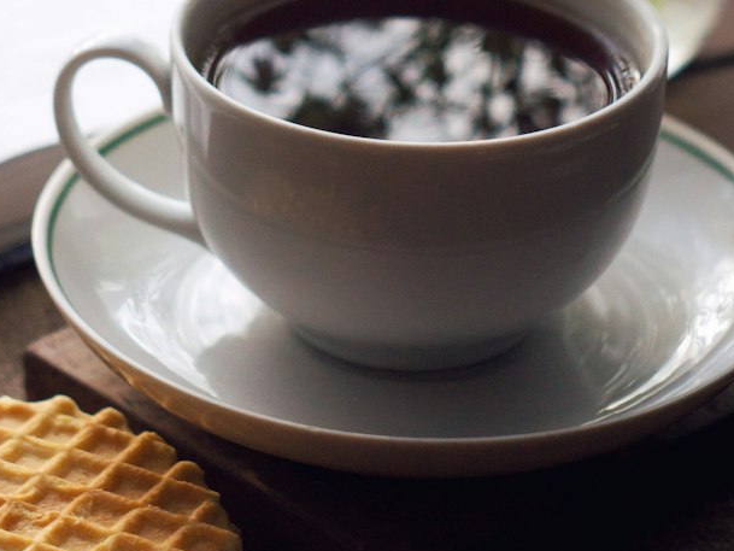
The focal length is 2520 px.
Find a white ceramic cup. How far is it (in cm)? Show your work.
Pixel: (398, 200)
Endpoints: (60, 135), (644, 173)
Apparent size = √((644 − 60)² + (173 − 135)²) = 585 px
Real size ≈ 10.9 cm
Depth = focal length × real size ÷ apparent size = 2520 × 10.9 ÷ 585 = 47.0 cm
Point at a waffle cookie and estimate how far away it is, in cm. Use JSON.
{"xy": [57, 538], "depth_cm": 47.1}
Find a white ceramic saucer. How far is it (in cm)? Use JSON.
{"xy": [452, 416], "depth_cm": 47.6}
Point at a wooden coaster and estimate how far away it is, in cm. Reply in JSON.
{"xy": [444, 521], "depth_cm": 46.1}
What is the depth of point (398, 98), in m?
0.518
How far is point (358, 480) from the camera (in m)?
0.472
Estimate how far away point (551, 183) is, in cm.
46.1
